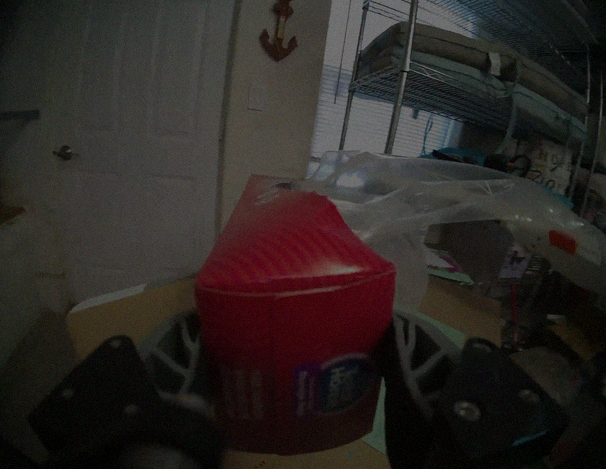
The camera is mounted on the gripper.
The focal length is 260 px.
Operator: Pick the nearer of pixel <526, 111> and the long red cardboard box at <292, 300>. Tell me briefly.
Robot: The long red cardboard box at <292, 300>, it seems.
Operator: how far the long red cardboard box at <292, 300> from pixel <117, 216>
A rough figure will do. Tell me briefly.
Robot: I'd say 148 cm.
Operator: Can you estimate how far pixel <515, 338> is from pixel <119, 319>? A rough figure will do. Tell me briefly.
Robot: 210 cm or so.
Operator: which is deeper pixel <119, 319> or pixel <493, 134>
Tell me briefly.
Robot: Looks like pixel <493, 134>.
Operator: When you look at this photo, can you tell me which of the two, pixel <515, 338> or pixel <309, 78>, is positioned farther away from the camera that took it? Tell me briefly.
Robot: The more distant is pixel <515, 338>.
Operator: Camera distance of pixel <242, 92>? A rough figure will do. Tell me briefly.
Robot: The depth is 109 cm.
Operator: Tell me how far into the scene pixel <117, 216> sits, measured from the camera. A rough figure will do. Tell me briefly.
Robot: Close to 120 cm.
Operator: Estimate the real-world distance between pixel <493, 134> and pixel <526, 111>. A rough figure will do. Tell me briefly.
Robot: Estimated: 59 cm.
